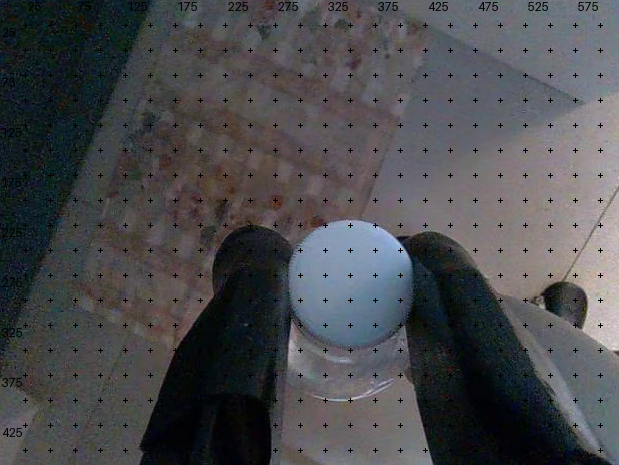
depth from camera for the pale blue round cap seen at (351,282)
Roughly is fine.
Around 3 inches.
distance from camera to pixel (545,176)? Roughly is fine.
Around 26 inches.
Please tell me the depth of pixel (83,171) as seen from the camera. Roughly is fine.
Around 28 inches.
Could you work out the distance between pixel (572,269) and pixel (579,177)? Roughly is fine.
Around 6 inches.
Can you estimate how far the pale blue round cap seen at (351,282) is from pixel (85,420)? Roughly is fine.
Around 34 inches.
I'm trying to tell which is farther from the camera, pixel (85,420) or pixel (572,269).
Pixel (85,420).
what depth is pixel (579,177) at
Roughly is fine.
Around 25 inches.
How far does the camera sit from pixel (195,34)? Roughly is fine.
Around 27 inches.
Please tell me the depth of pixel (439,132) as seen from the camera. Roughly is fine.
Around 26 inches.
